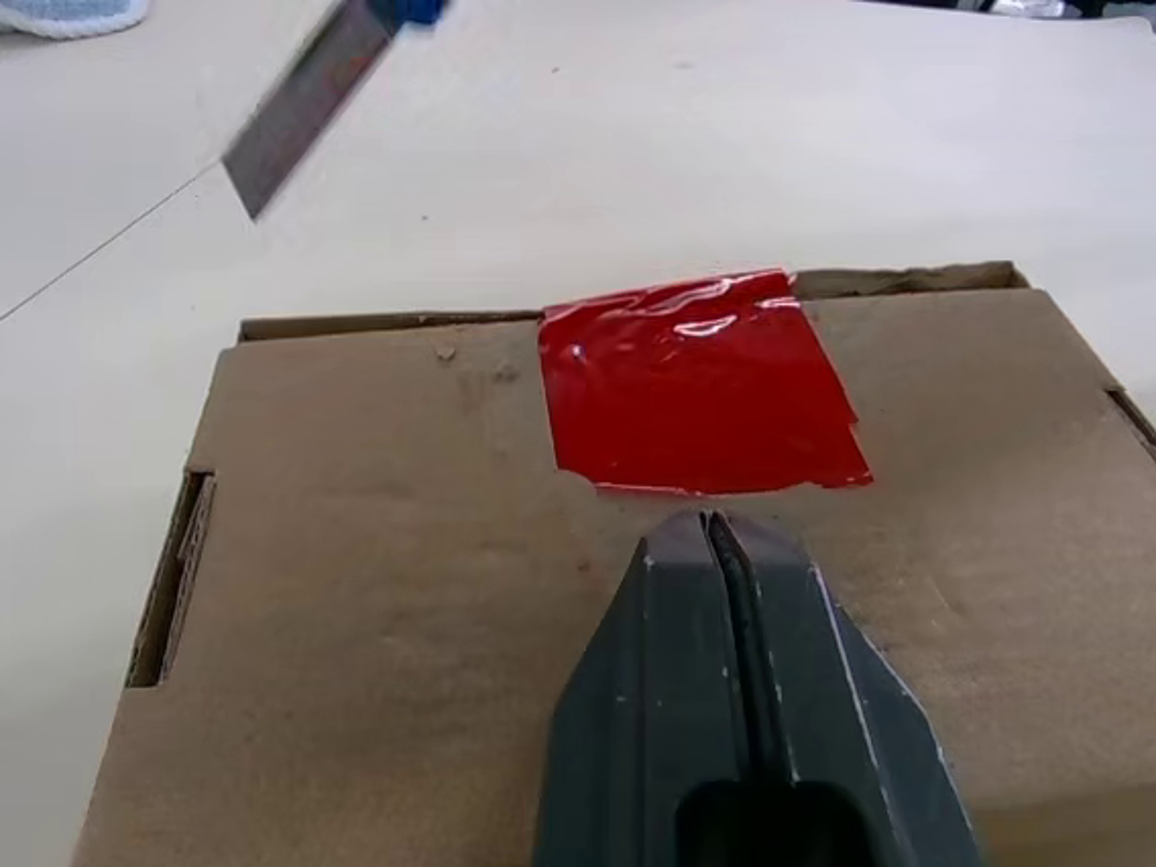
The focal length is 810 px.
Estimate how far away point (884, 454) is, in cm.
11.8
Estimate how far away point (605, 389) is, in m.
0.13
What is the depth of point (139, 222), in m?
0.30
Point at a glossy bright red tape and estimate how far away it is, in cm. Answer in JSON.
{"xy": [688, 387], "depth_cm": 12.6}
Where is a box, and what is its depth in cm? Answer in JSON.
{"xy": [387, 581], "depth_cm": 10.2}
